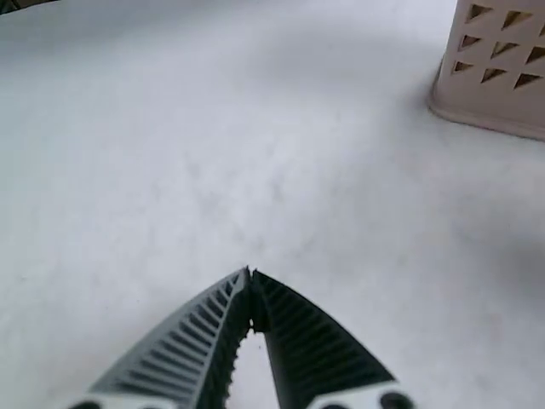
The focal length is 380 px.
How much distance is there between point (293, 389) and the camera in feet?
0.27

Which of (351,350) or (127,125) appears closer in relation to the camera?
(351,350)

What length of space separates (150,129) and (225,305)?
17.6 cm

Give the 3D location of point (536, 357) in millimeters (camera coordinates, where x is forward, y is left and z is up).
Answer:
(151, -104, -61)

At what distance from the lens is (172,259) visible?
20.2 centimetres

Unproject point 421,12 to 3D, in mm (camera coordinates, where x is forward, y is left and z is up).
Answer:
(262, -101, 130)

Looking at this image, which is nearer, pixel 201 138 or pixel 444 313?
pixel 444 313

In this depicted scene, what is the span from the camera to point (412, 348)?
0.527 ft

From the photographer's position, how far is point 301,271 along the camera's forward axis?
0.19m

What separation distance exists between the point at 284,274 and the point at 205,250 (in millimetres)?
45

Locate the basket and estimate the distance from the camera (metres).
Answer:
(498,72), 0.193 metres

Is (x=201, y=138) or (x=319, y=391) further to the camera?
(x=201, y=138)

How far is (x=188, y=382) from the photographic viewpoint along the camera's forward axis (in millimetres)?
81

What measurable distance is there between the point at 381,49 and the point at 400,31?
0.070 feet

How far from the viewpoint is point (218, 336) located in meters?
0.10

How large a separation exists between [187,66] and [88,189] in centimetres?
11.2

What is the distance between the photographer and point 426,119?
21.8cm

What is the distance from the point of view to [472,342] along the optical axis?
158mm
